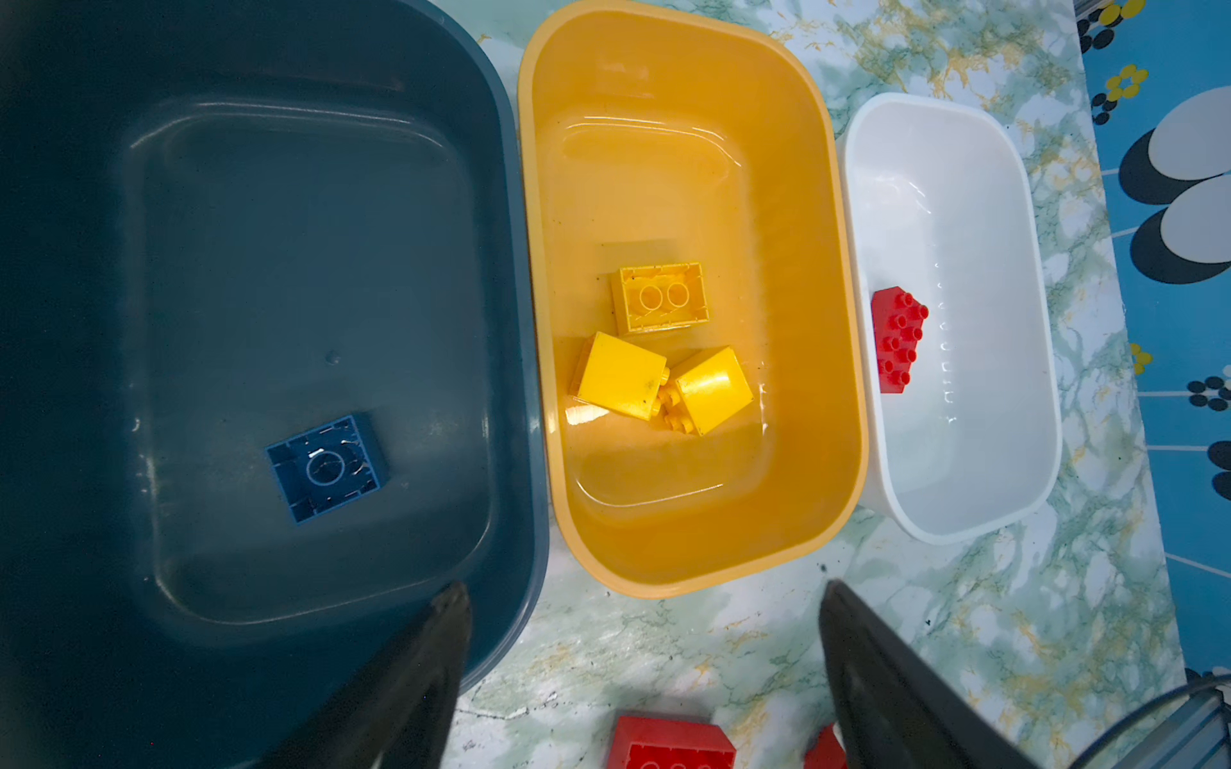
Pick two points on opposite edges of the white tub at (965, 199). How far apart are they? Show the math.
Physical size: about 24.7 cm
Opposite edges: (936, 99), (969, 542)
Size in pixels = sqrt((969 - 936)^2 + (542 - 99)^2) = 444 px
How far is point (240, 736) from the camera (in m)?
0.14
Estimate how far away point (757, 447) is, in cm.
27.1
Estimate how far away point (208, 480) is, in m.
0.18
